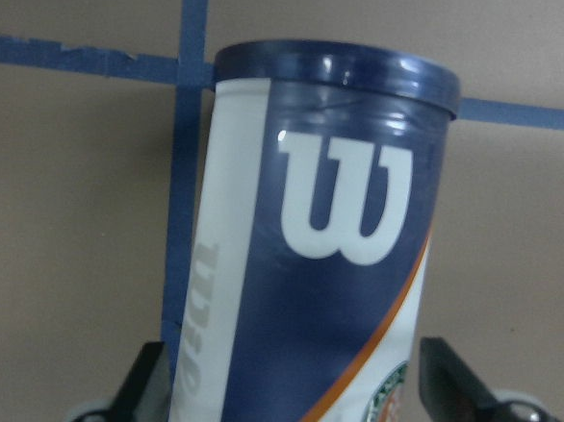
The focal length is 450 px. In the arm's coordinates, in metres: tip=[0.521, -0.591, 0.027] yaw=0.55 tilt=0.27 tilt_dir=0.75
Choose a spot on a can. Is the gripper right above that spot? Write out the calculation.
Can: at (327, 136)
Spot straight below the gripper: (291, 353)
Error right in the picture ≈ -0.006 m (as if seen from straight overhead; perspective puts the point's pixel right of the landing spot)
Error up in the picture ≈ 0.074 m
Picture right, in the arm's axes = (cos(yaw), sin(yaw)) = (cos(0.55), sin(0.55)) = (0.853, 0.523)
Picture up, in the arm's axes = (-sin(yaw), cos(yaw)) = (-0.523, 0.853)
Move = error right × picture right + error up × picture up = -0.006 × (0.853, 0.523) + 0.074 × (-0.523, 0.853) = (-0.044, 0.060) m
Goal = tip + move = (0.521, -0.591) + (-0.044, 0.060) = (0.477, -0.531) m
Distance to move = √((-0.044)² + 0.060²) = 0.074 m
Lined up (within 0.02 m)? 0.074 ≥ 0.02, so no
